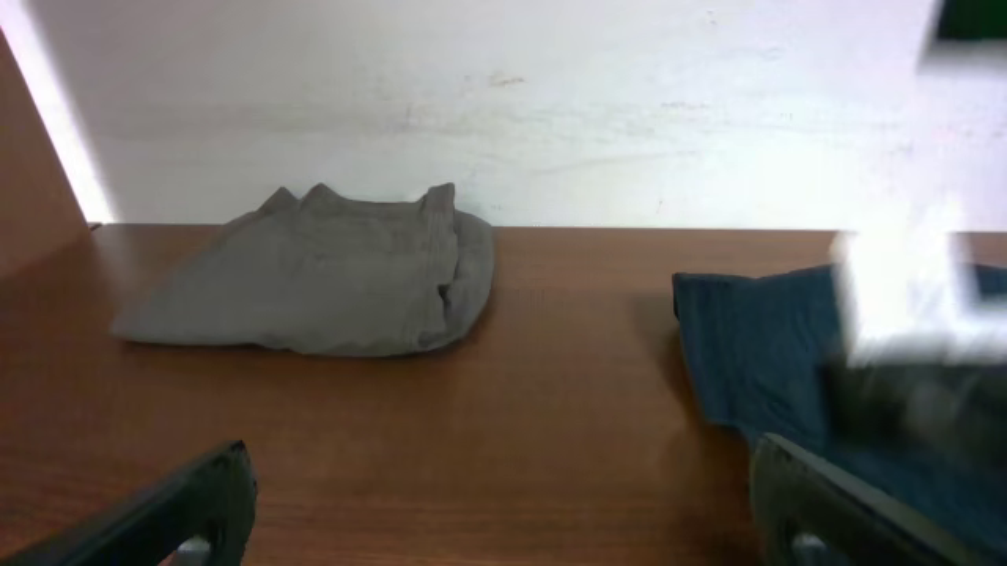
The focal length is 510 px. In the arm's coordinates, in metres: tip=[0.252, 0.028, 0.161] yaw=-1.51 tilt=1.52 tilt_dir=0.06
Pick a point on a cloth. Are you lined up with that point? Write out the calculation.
Cloth: pixel (334, 275)
Where the gripper would land, going straight down: below the image
Offset right in the image ≈ -0.160 m
Offset up in the image ≈ 0.348 m
Image right, in the arm's axes = (cos(yaw), sin(yaw)) = (cos(-1.51), sin(-1.51)) = (0.061, -0.998)
Image up, in the arm's axes = (-sin(yaw), cos(yaw)) = (0.998, 0.061)
Move = offset right × image right + offset up × image up = -0.160 × (0.061, -0.998) + 0.348 × (0.998, 0.061) = (0.338, 0.181) m
Target = tip + move = (0.252, 0.028) + (0.338, 0.181) = (0.590, 0.209) m
Distance to move = √(0.338² + 0.181²) = 0.383 m
Lined up (within 0.02 m)? 0.383 ≥ 0.02, so no
